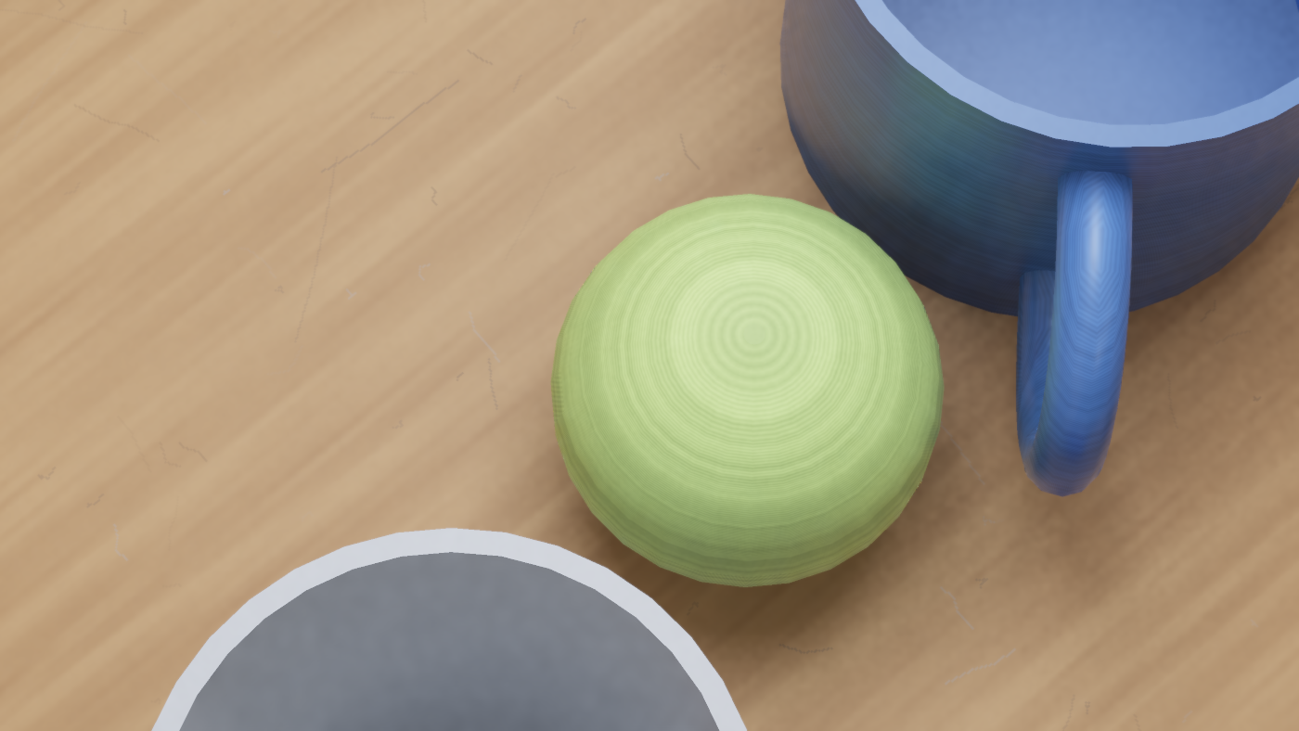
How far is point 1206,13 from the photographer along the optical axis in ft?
1.668

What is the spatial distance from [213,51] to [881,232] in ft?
0.346

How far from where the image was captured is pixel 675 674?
0.409 metres

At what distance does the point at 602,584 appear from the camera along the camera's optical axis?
407 mm

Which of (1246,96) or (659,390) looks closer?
(659,390)

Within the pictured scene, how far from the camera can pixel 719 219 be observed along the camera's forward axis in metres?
0.453

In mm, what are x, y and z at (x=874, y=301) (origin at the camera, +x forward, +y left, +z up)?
(449, -30, 9)

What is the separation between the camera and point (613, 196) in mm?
504

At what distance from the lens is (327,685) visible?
0.435m

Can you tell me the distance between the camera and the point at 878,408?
17.53 inches

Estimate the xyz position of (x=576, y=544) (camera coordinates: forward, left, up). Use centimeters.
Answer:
(48.8, 1.1, -2.6)

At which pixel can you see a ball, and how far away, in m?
(747,391), 0.439 m

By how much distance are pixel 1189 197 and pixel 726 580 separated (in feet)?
0.267

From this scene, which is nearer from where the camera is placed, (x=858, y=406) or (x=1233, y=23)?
(x=858, y=406)

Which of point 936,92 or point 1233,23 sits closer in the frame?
point 936,92

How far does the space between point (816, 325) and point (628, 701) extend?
56 millimetres

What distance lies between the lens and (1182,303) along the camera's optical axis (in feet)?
1.639

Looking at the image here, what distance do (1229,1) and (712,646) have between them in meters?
0.127
